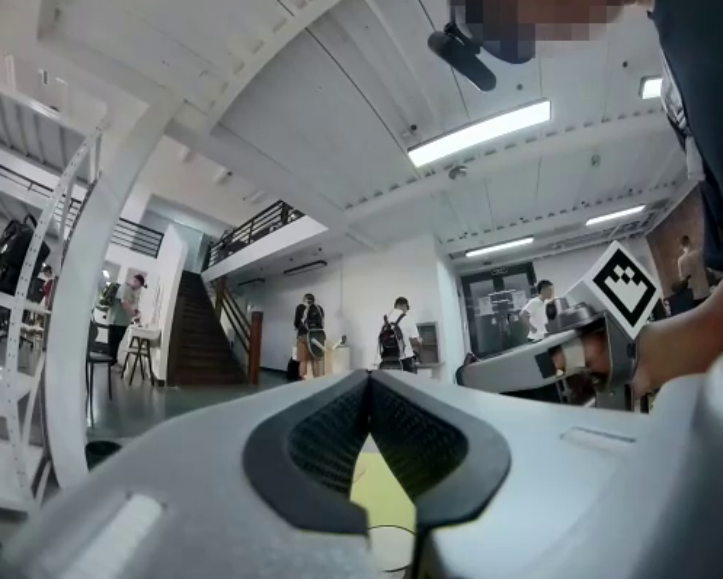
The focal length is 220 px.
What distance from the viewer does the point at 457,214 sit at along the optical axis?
3379 mm

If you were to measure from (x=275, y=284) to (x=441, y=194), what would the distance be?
16.266 ft

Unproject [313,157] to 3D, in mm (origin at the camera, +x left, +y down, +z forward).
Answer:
(561, -1492, 2210)

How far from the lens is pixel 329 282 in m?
4.97

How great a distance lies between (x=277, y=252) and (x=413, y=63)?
378.2 centimetres

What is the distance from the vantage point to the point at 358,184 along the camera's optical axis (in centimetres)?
267.1

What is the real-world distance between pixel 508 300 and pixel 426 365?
367.8 cm

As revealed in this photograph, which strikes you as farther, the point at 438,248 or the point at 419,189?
the point at 438,248

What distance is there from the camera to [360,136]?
1.93 meters

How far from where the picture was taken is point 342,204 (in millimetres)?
3115

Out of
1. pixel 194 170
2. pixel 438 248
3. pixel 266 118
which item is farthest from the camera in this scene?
pixel 194 170

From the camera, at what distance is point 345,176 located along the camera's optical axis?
2.53m

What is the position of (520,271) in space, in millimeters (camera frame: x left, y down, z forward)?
(-4329, -415, 5188)

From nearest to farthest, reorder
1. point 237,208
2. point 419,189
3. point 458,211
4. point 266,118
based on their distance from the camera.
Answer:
point 266,118
point 419,189
point 458,211
point 237,208

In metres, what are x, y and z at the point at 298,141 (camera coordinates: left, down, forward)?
(0.681, -1.555, 1.983)

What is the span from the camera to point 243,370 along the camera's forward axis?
3978 mm

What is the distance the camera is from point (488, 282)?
563.7 centimetres

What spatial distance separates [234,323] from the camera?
4.91 m

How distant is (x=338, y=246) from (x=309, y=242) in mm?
917

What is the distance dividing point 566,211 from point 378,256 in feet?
12.74

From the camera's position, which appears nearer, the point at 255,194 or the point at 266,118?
the point at 266,118

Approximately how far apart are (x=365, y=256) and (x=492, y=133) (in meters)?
3.40

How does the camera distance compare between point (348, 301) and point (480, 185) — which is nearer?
point (480, 185)
